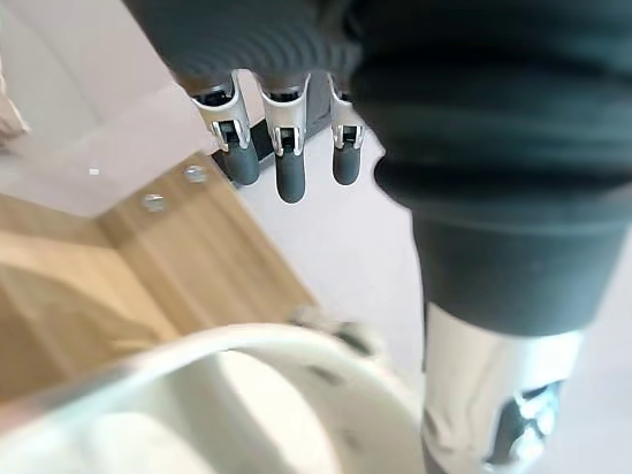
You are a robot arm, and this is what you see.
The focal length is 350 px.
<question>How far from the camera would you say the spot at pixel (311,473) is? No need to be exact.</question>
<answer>6 inches.</answer>
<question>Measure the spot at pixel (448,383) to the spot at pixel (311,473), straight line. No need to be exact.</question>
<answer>4 inches.</answer>
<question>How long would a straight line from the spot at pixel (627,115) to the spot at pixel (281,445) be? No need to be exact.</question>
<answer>6 inches.</answer>
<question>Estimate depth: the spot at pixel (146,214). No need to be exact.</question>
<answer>6 inches.</answer>
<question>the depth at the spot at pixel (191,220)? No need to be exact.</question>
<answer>6 inches.</answer>
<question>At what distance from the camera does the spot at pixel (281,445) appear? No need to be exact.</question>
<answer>6 inches.</answer>
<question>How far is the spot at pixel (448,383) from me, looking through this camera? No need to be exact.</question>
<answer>3 inches.</answer>
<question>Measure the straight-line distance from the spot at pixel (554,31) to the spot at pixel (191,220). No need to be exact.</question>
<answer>6 inches.</answer>
